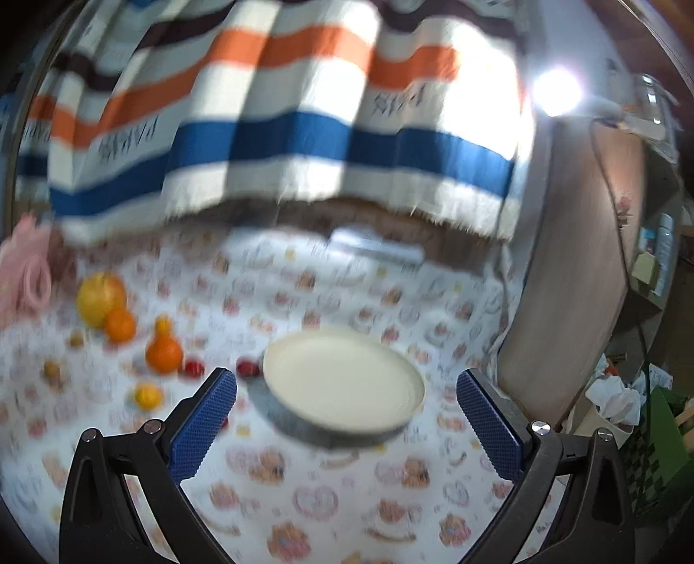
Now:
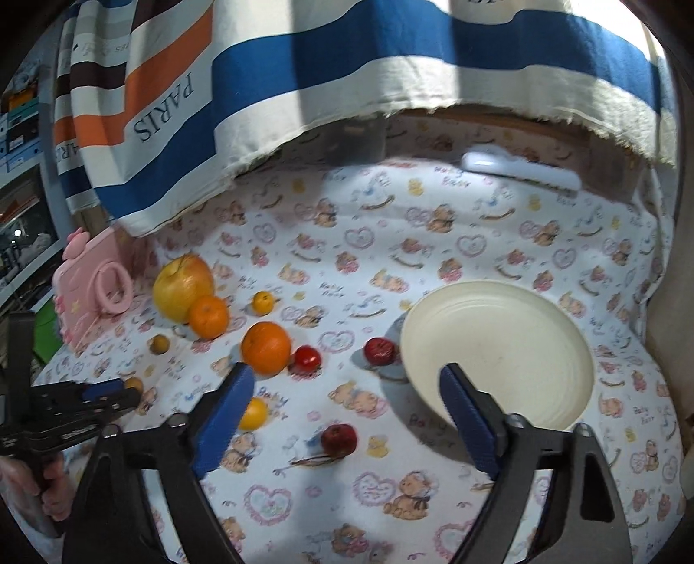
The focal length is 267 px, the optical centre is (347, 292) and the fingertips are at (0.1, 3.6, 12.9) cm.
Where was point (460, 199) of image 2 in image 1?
[322, 266]
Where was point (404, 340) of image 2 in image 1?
[267, 364]
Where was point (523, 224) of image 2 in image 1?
[371, 289]
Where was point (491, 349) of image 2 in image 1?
[337, 376]
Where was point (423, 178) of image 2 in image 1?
[297, 246]
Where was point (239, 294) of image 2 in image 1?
[143, 315]
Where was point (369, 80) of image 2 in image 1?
[275, 168]
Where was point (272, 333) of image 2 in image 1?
[172, 346]
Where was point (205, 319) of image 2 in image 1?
[118, 327]
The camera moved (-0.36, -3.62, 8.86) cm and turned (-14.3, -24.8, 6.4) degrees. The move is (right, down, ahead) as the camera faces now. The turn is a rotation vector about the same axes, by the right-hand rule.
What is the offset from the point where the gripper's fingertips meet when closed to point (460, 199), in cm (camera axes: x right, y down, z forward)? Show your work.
In image 1: (322, 266)
Lens distortion: too large to triangulate
Estimated depth ~ 24.5 cm
Right of the camera ~ 11.7 cm
Down from the camera ~ -9.6 cm
From the fingertips = (right, down, depth) - fingertips = (11.7, -9.6, 24.5) - (0.1, 3.6, 12.9) = (11.6, -13.2, 11.6) cm
Between the fingers? no
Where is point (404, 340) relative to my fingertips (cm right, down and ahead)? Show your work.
In image 1: (267, 364)
Lens distortion: too large to triangulate
Estimated depth ~ 22.8 cm
Right of the camera ~ 5.0 cm
Down from the camera ~ 4.2 cm
From the fingertips = (right, down, depth) - fingertips = (5.0, 4.2, 22.8) - (0.1, 3.6, 12.9) = (4.9, 0.6, 9.9) cm
Between the fingers? no
